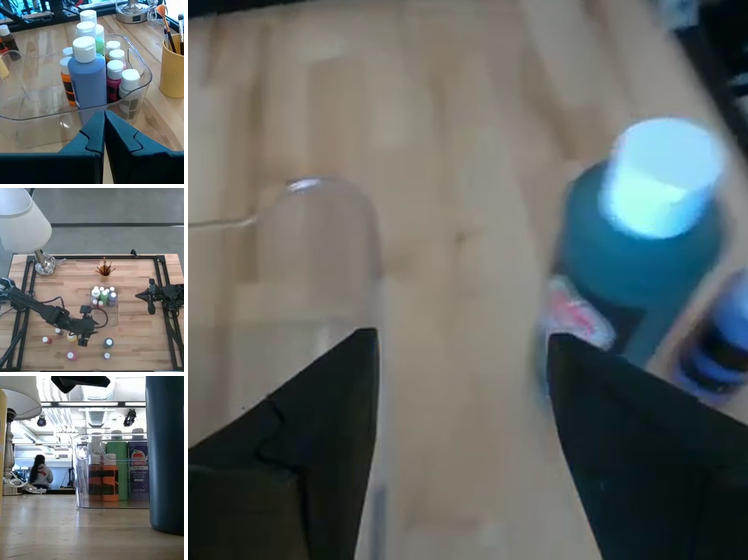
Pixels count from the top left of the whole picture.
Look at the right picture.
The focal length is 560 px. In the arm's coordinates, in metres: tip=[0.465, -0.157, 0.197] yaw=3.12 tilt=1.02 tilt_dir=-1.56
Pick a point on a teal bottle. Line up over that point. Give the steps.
Teal bottle: pixel (635, 253)
Going straight down, the gripper lands at: (461, 542)
Error right in the image ≈ 0.052 m
Error up in the image ≈ 0.047 m
Image right, in the arm's axes = (cos(yaw), sin(yaw)) = (cos(3.12), sin(3.12)) = (-1.000, 0.022)
Image up, in the arm's axes = (-sin(yaw), cos(yaw)) = (-0.022, -1.000)
Move = error right × image right + error up × image up = 0.052 × (-1.000, 0.022) + 0.047 × (-0.022, -1.000) = (-0.053, -0.046) m
Target = tip + move = (0.465, -0.157) + (-0.053, -0.046) = (0.412, -0.203) m
Distance to move = √((-0.053)² + (-0.046)²) = 0.070 m
Lined up before moving (within 0.02 m)? 0.070 ≥ 0.02, so no
